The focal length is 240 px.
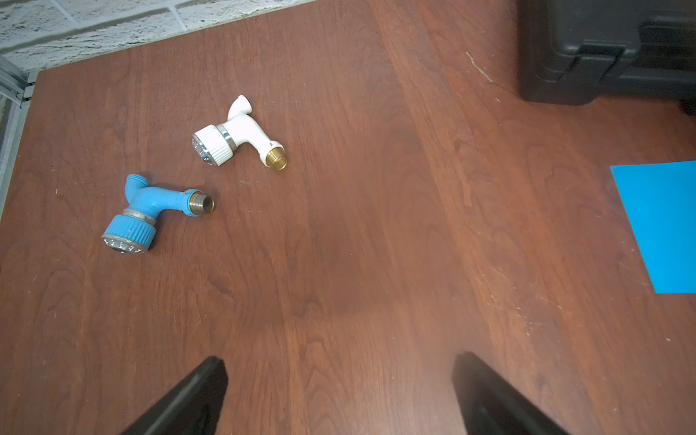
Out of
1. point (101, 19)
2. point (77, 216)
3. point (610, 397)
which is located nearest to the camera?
point (610, 397)

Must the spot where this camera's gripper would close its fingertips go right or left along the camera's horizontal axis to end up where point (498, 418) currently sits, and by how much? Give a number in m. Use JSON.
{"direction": "right", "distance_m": 0.044}

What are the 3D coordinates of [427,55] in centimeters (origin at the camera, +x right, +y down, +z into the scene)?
(10.8, -20.2, 31.1)

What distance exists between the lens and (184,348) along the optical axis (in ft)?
0.77

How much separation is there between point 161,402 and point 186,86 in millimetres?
380

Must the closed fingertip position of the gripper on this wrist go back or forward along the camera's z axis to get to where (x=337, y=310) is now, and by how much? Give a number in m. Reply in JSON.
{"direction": "forward", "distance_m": 0.137}

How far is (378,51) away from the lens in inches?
12.59

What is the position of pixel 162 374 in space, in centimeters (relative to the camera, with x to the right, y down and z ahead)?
(-16.9, 13.1, 22.9)

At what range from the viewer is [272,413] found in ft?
0.70

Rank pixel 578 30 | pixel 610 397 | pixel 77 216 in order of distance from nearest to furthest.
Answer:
pixel 610 397, pixel 578 30, pixel 77 216

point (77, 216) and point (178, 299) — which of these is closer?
point (178, 299)

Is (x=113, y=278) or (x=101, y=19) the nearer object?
(x=113, y=278)

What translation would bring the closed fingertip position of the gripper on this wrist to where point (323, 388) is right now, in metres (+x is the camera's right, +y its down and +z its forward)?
(-0.017, 0.084, 0.120)

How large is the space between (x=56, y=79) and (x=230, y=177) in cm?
34.2

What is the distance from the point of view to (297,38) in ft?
1.12

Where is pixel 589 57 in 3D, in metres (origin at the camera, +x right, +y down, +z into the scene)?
(0.227, -0.144, 0.225)

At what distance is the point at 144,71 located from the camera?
351 mm

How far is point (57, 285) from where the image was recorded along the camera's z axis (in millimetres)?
265

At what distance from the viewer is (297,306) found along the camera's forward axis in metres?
0.24

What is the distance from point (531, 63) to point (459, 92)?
0.07 metres

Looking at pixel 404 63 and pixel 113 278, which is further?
pixel 404 63

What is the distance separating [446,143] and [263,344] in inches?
10.72

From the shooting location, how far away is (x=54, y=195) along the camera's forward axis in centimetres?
30.1

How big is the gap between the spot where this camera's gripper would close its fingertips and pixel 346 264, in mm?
149

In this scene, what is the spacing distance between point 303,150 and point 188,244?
159mm

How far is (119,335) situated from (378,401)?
0.845ft

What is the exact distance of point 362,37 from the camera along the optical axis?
0.33m
